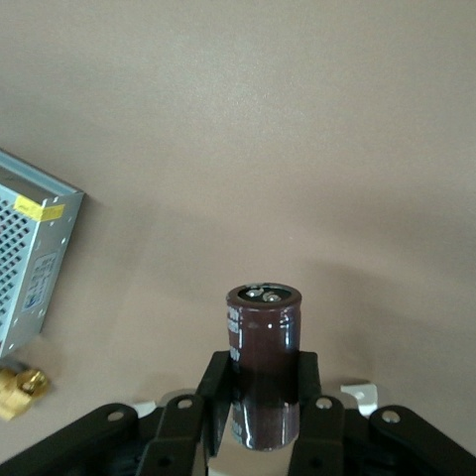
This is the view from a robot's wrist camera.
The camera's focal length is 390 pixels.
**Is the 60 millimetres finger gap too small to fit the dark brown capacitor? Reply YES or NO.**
NO

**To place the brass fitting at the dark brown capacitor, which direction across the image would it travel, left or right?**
right

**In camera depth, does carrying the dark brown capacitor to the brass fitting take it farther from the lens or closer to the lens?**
farther

